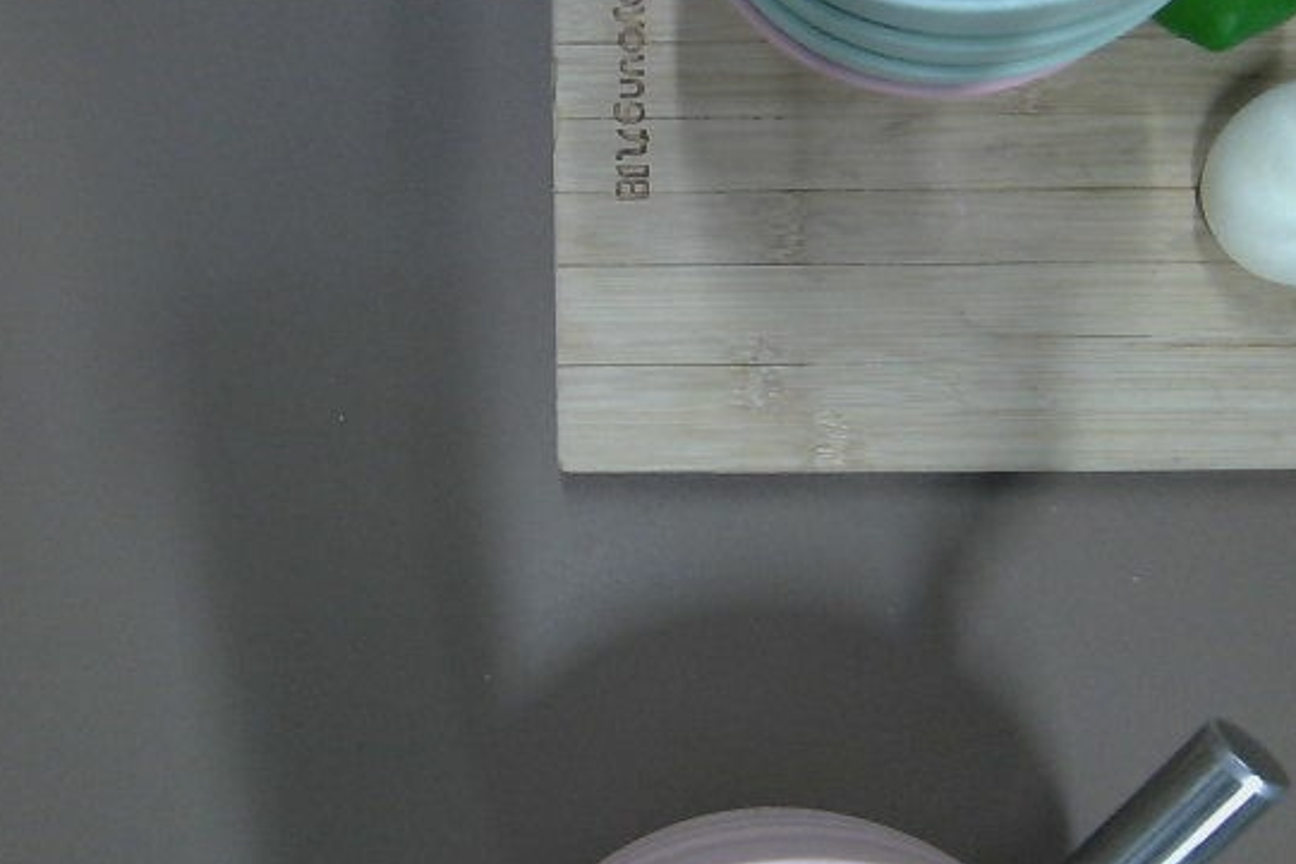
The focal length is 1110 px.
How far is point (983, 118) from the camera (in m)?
0.335
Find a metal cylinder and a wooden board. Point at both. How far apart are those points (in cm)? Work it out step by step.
Metal cylinder: pixel (1222, 779), depth ~ 22.6 cm
Wooden board: pixel (827, 276), depth ~ 33.9 cm
Offset in the image plane ~ 12.5 cm
Depth offset = 33.9 - 22.6 = 11.3 cm
Distance = sqrt(offset in the image plane**2 + depth offset**2) = sqrt(12.5**2 + 11.3**2) = 16.9 cm
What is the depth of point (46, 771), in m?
0.368
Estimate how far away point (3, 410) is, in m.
0.361
